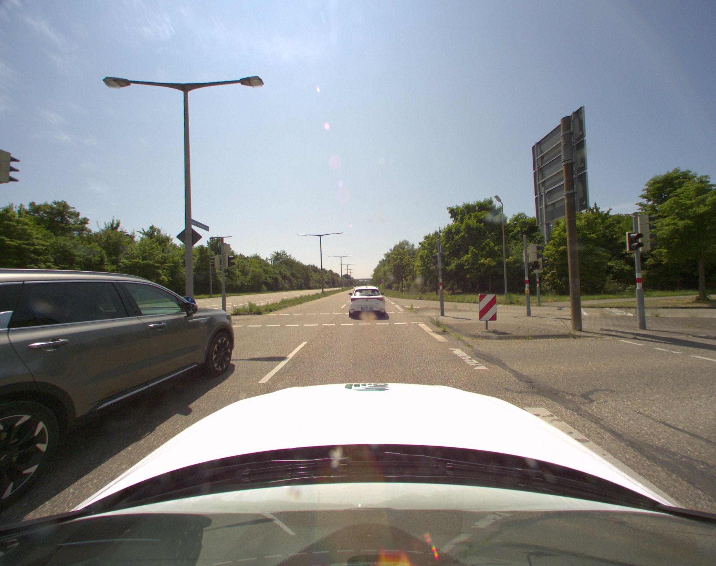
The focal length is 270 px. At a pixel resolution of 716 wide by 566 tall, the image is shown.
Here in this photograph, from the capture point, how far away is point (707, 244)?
14233 millimetres

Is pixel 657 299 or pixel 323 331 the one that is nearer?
pixel 323 331

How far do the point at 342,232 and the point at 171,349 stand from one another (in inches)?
1447

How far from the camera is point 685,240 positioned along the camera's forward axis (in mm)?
15205

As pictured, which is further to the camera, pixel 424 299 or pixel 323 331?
pixel 424 299

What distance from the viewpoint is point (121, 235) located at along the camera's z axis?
33.4 metres

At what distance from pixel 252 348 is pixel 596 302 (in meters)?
21.4

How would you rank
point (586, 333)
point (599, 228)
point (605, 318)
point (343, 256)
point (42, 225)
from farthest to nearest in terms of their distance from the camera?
point (343, 256), point (42, 225), point (599, 228), point (605, 318), point (586, 333)

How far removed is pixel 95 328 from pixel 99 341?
0.42ft

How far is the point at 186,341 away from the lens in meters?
3.81

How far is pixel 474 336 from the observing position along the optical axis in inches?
292

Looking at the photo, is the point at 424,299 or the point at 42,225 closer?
the point at 424,299

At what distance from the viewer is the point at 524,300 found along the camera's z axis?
1931cm

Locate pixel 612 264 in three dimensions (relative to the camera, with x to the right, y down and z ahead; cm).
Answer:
(2373, -164, 2551)

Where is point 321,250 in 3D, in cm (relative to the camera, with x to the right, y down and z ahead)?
(-606, -453, 3949)

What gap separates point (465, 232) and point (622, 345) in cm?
2536

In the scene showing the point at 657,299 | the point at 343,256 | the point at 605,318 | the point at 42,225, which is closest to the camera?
the point at 605,318

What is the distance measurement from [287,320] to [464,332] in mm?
7394

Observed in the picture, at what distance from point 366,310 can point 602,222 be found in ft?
106

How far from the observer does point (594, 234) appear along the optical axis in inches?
942

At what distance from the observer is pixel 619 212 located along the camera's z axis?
3286 cm

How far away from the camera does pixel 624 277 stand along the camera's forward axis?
1035 inches

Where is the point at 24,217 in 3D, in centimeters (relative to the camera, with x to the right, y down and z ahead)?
(-3635, -680, 2882)
